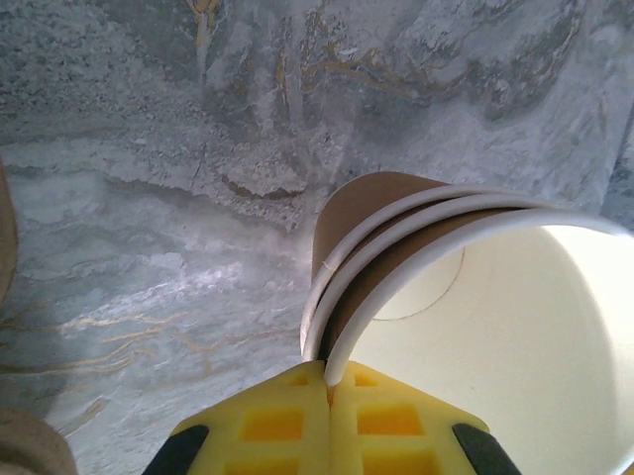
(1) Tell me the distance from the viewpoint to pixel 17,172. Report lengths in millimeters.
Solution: 117
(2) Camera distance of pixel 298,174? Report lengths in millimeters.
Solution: 175
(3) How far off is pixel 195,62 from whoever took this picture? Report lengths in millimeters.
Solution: 135
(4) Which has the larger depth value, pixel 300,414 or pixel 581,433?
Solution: pixel 581,433
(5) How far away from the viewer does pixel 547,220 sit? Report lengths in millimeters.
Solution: 71
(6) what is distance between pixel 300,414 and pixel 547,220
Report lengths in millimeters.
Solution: 57
